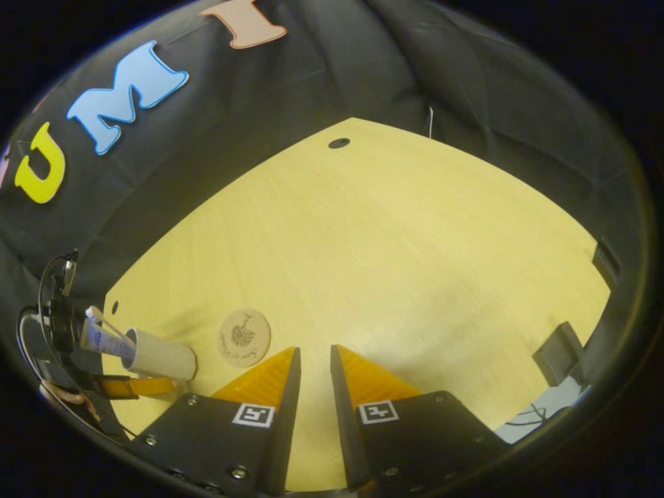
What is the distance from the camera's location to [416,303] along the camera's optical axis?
228mm

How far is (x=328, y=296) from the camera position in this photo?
26.9cm

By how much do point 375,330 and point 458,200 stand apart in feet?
0.782

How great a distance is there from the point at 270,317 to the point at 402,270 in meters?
0.178

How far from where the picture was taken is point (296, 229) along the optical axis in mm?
364

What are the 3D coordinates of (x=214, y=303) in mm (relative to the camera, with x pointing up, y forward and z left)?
(-98, 323, 190)

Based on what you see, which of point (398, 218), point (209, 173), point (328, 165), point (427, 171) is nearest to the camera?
point (398, 218)

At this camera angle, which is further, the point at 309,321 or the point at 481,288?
the point at 309,321

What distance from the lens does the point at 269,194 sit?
0.468 metres

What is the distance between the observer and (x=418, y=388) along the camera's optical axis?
0.170m

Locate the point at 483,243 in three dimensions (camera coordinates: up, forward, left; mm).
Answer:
(13, 241, -191)

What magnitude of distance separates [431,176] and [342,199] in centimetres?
16.0

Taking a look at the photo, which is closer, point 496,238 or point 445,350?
point 445,350

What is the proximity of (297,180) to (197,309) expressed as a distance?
0.350 m

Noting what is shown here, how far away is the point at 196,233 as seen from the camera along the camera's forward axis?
490mm

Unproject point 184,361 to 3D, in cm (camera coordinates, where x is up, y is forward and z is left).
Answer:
(-17.9, 23.6, 20.9)

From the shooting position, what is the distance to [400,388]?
8.7 centimetres

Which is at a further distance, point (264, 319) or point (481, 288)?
point (264, 319)

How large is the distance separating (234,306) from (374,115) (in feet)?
2.317

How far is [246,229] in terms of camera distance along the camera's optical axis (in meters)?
0.417

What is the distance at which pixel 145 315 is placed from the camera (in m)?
0.370

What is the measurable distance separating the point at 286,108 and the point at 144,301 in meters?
0.682

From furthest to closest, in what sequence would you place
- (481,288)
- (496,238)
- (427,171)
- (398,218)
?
(427,171)
(398,218)
(496,238)
(481,288)
